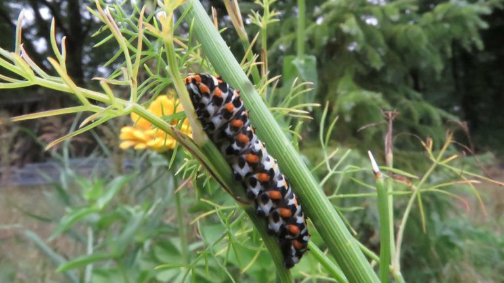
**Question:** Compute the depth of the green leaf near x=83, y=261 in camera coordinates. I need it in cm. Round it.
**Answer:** 51 centimeters

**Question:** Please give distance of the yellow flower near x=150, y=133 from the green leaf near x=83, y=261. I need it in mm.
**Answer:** 132 millimeters

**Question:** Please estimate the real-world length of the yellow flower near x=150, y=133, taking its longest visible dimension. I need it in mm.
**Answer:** 49 millimeters

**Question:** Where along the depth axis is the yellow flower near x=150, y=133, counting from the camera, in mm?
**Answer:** 445 millimeters

